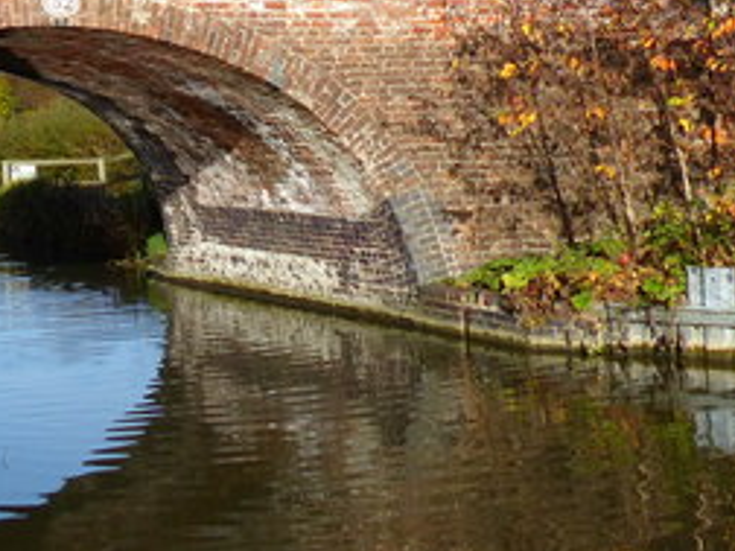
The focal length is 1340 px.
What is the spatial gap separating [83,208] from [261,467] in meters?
15.3

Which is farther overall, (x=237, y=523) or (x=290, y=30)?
(x=290, y=30)

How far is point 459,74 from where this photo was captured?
43.8 feet

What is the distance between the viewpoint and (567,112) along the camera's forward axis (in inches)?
537

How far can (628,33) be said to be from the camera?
12.9m

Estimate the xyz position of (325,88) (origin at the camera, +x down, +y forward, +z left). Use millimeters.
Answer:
(-1802, 12936, 410)

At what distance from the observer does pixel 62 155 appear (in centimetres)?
3028

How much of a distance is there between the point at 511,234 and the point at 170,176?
6.85 m

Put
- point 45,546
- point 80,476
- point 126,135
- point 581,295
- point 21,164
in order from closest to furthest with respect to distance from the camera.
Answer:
1. point 45,546
2. point 80,476
3. point 581,295
4. point 126,135
5. point 21,164

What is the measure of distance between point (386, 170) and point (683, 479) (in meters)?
5.88

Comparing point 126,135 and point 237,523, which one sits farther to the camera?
point 126,135

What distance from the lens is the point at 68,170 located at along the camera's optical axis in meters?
29.3

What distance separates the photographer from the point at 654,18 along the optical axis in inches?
513

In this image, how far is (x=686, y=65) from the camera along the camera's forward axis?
43.0 feet

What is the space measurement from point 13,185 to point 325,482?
17597 millimetres

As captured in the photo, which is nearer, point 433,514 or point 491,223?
point 433,514

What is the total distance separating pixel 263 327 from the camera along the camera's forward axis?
50.4ft

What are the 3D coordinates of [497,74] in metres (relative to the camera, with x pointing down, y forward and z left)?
(-1.98, 13.38, -1.25)

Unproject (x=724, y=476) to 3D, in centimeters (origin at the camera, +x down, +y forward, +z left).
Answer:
(113, 819, -201)

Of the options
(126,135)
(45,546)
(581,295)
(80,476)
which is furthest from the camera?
(126,135)

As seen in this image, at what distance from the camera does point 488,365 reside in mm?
12136

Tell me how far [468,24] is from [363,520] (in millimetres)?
6949

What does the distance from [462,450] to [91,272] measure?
44.4 ft
